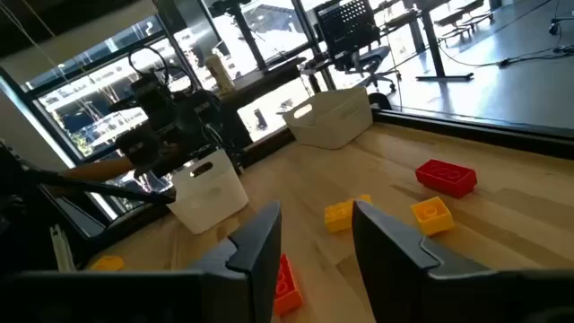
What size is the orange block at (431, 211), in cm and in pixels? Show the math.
True span ≈ 3.5 cm
Edges: (427, 200), (438, 232)
Span in pixels = √((438 − 427)² + (232 − 200)²) = 34 px
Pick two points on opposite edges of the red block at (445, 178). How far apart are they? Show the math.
True span ≈ 3.7 cm
Edges: (442, 192), (450, 164)
Span in pixels = √((450 − 442)² + (192 − 164)²) = 29 px
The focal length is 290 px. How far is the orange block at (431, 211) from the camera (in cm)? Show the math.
Distance from the camera = focal length × true span / span in pixels = 290 × 3.5 / 34 = 29.9 cm
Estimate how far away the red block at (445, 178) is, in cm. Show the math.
Distance from the camera = focal length × true span / span in pixels = 290 × 3.7 / 29 = 37.0 cm
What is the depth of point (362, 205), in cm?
10.2
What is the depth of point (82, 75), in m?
2.846
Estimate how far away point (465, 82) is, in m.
2.707
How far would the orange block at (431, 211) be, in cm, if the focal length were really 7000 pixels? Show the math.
Distance from the camera = focal length × true span / span in pixels = 7000 × 3.5 / 34 = 720.6 cm
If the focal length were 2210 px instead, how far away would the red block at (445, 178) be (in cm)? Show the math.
Distance from the camera = focal length × true span / span in pixels = 2210 × 3.7 / 29 = 282.0 cm
